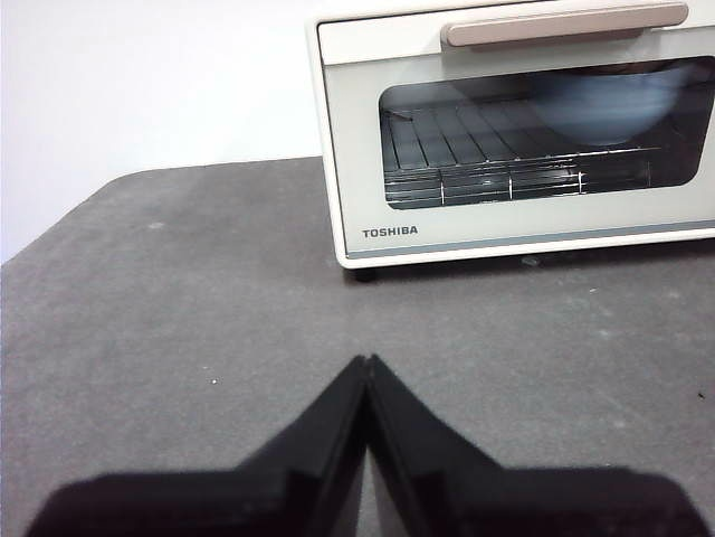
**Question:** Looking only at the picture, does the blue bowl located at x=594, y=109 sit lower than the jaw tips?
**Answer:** no

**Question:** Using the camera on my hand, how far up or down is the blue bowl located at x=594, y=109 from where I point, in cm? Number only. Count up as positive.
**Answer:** +5.2

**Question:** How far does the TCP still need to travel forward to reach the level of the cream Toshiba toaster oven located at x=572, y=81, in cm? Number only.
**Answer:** 24.6

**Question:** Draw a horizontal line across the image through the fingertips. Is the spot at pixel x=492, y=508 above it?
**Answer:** no

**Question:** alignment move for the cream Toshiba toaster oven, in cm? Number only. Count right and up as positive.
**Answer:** [+13.2, +6.9]

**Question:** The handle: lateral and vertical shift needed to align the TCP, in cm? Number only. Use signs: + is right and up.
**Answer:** [+15.0, +10.1]

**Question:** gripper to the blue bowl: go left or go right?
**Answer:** right

